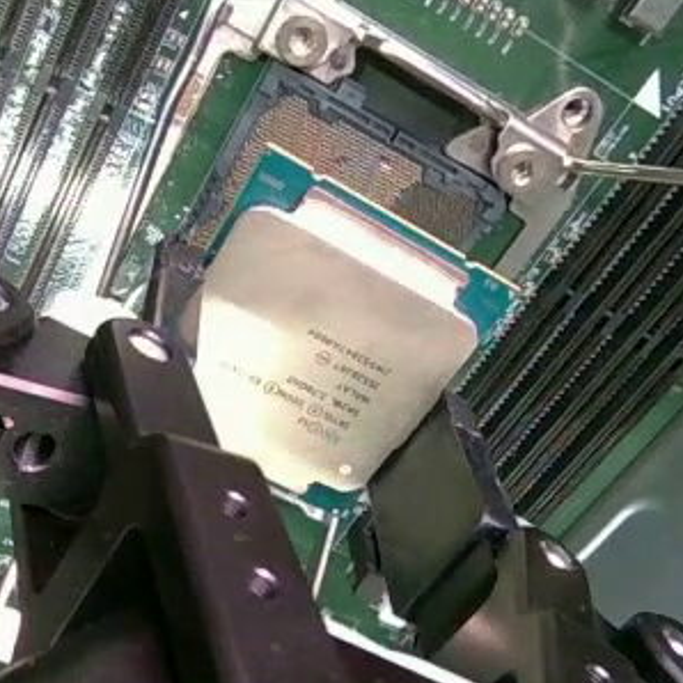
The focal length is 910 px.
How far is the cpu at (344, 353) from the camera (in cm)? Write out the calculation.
Real size ≈ 4.3 cm
Edges: (205, 273), (433, 405)
Size in the image = √((433 − 205)² + (405 − 273)²) = 263 px
Depth = focal length × real size / size in the image = 910 × 4.3 / 263 = 14.9 cm
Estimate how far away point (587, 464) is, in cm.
20.3
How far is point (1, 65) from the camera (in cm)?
15.6
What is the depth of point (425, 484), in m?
0.14
